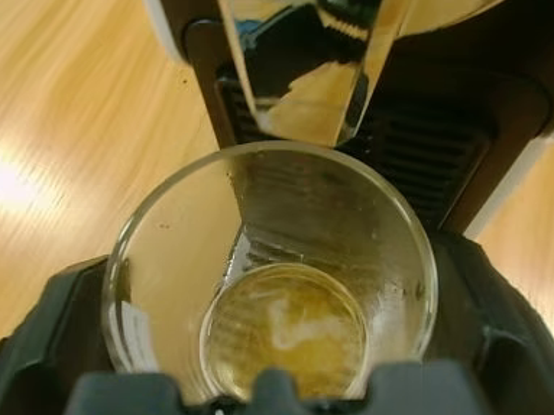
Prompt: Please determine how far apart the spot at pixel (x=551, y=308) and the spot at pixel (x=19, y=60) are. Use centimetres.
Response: Around 34.6 cm.

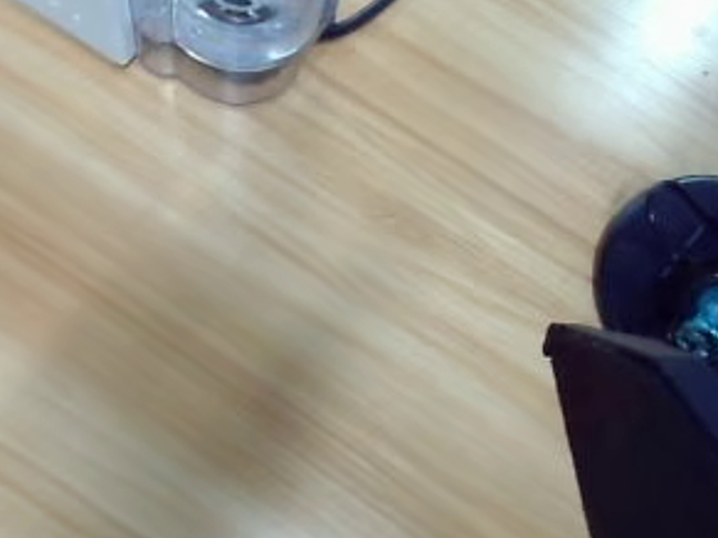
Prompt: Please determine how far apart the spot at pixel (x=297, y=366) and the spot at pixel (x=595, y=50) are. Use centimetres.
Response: Around 21.8 cm.

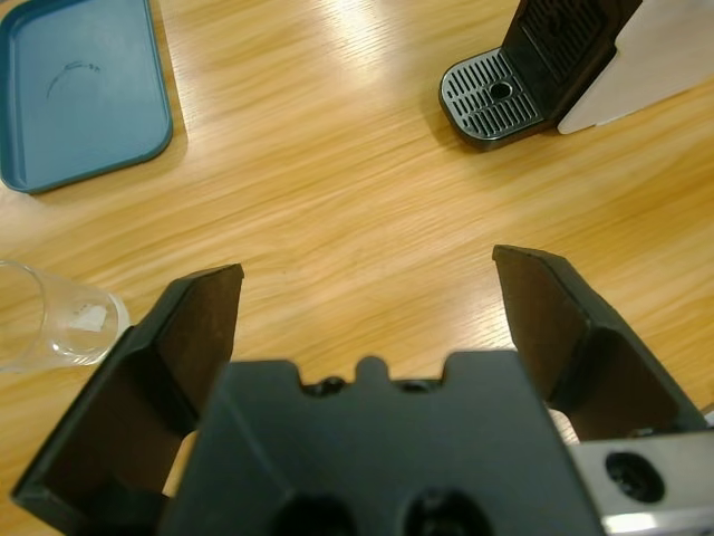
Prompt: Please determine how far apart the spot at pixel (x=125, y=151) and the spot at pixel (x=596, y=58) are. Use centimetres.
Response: Around 39.9 cm.

